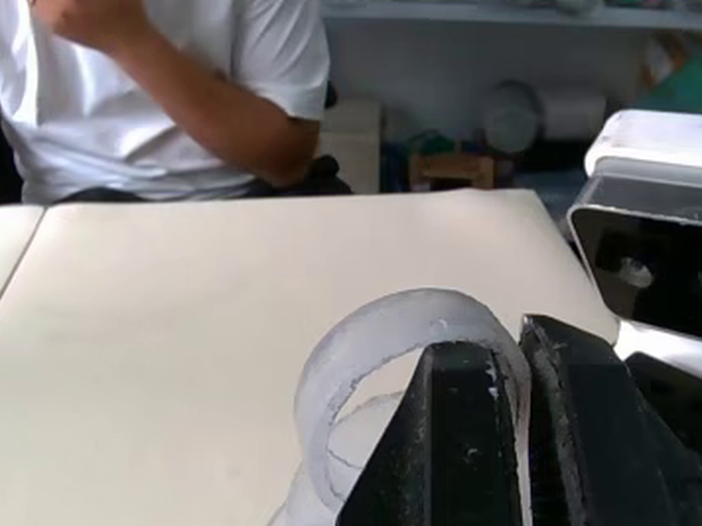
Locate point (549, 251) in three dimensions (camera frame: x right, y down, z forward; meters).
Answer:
(0.141, -0.008, 0.542)

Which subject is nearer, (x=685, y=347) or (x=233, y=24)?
(x=685, y=347)

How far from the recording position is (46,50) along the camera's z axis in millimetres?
870

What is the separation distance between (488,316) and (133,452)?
0.315 meters

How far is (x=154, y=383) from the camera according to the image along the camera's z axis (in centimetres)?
42.7

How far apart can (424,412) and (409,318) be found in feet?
0.084

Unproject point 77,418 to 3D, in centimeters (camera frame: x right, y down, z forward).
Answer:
(-13.6, 7.9, 40.3)

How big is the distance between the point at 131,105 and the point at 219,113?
4.70 inches

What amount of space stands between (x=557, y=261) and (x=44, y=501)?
34.6 cm

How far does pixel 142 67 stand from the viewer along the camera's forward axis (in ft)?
2.633

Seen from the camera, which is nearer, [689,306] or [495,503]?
[495,503]

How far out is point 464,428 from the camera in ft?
0.237

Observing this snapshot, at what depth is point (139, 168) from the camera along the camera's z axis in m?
0.956

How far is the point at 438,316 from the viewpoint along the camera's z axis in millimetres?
98

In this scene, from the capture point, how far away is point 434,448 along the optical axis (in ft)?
0.230

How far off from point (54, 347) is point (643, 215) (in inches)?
15.37

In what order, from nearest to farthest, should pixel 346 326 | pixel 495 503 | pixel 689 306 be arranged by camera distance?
pixel 495 503
pixel 346 326
pixel 689 306

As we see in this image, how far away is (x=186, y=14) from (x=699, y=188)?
811mm

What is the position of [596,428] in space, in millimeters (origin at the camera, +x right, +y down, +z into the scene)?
(23, 16, 70)

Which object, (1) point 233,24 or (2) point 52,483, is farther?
(1) point 233,24

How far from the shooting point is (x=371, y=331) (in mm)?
103

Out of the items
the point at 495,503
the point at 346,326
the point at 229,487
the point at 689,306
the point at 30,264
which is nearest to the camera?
the point at 495,503

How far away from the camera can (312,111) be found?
942mm
